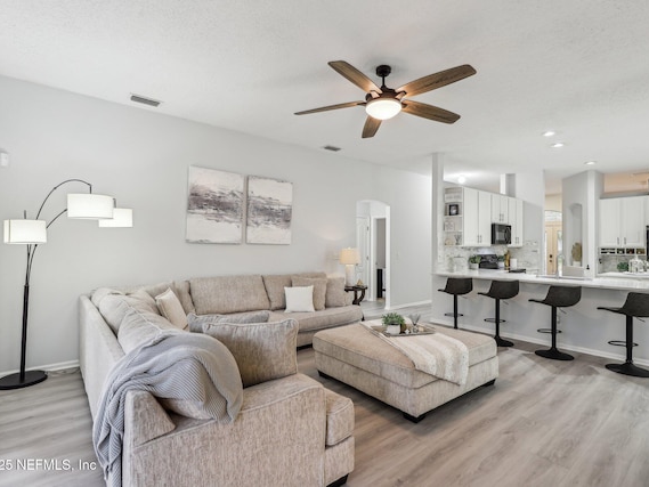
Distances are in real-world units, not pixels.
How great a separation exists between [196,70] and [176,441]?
3.00m

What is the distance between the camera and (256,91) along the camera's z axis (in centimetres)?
359

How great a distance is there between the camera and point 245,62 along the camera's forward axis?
9.85 feet

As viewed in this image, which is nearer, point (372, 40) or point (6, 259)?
point (372, 40)

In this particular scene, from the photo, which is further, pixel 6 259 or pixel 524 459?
pixel 6 259

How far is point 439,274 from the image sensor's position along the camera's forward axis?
562 centimetres

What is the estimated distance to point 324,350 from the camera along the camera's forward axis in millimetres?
3371

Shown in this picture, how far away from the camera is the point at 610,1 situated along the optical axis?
213 centimetres

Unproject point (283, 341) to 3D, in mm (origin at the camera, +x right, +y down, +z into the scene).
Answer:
(-224, 538, 1915)

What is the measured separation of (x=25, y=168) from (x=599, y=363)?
646cm

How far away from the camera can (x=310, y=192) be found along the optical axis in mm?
5705

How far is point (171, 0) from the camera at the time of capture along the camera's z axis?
2267 mm

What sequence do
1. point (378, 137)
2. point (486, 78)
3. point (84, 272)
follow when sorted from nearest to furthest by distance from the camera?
point (486, 78) < point (84, 272) < point (378, 137)

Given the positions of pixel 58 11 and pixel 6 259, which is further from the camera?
pixel 6 259

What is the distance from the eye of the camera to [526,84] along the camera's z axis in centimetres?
326

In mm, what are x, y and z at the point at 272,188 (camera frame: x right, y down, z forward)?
(-773, -811, 5172)

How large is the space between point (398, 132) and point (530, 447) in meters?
3.84

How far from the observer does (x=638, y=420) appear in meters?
2.61

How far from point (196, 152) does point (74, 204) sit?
1.77 meters

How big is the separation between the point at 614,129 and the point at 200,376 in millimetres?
5536

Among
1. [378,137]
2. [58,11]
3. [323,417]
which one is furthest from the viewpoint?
[378,137]

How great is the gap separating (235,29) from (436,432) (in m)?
3.25

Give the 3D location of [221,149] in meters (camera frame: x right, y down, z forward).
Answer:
(-1.39, -1.27, 4.76)
